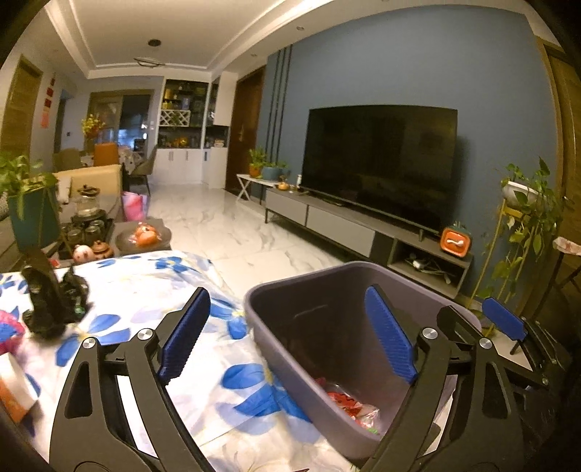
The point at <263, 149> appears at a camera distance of 303 centimeters.
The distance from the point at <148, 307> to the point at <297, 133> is 255 centimeters.
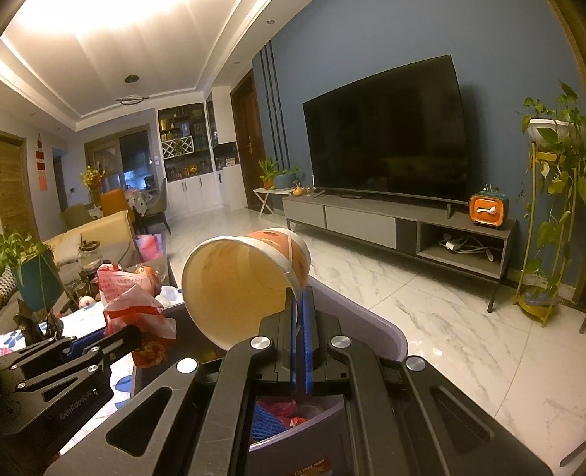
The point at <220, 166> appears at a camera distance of 451 centimeters.
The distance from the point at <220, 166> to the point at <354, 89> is 364 centimeters.
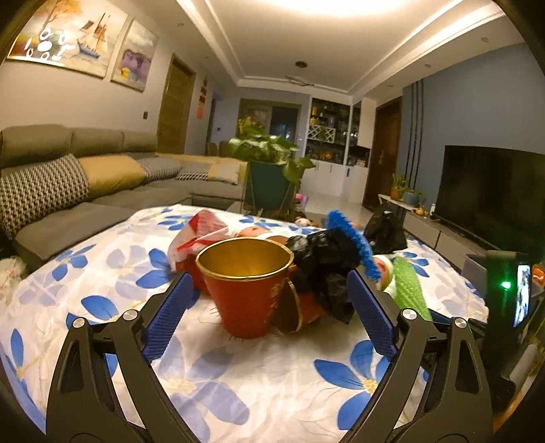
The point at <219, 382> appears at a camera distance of 12 centimeters.
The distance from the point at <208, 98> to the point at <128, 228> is 444 centimeters.
